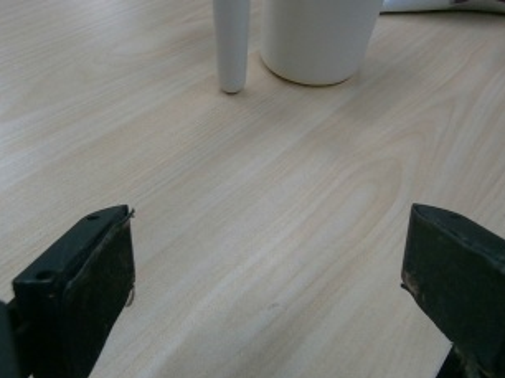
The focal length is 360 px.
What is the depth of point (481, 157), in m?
0.20
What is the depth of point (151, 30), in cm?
27.6
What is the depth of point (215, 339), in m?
0.13
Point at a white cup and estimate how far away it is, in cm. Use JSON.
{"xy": [317, 30], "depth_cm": 20.2}
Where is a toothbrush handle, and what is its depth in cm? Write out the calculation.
Location: (236, 45)
Endpoints: (217, 47), (246, 47)
Size in pixels = 246 - 217 = 29 px
Physical size ~ 1.7 cm
Depth = focal length * physical size / size in pixels = 360 * 1.7 / 29 = 21.1 cm
